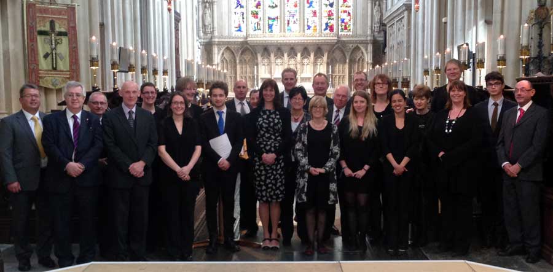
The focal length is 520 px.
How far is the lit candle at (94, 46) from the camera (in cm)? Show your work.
Opposite edges: (93, 35), (94, 57)
True size ≈ 39.1 cm
Size in pixels = sqrt((94 - 93)^2 + (57 - 35)^2) = 22 px
Distance from the camera = focal length * true size / size in pixels = 520 * 39.1 / 22 = 924.2 cm
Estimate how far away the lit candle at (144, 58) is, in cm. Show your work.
Opposite edges: (144, 49), (144, 66)
True size ≈ 39.5 cm
Size in pixels = 66 - 49 = 17 px
Distance from the camera = focal length * true size / size in pixels = 520 * 39.5 / 17 = 1208.2 cm
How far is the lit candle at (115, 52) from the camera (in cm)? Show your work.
Opposite edges: (115, 41), (114, 60)
True size ≈ 37.1 cm
Size in pixels = sqrt((115 - 114)^2 + (60 - 41)^2) = 19 px
Distance from the camera = focal length * true size / size in pixels = 520 * 37.1 / 19 = 1015.4 cm
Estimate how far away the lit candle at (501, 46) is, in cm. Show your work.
Opposite edges: (501, 34), (501, 55)
True size ≈ 40.0 cm
Size in pixels = 55 - 34 = 21 px
Distance from the camera = focal length * true size / size in pixels = 520 * 40.0 / 21 = 990.5 cm
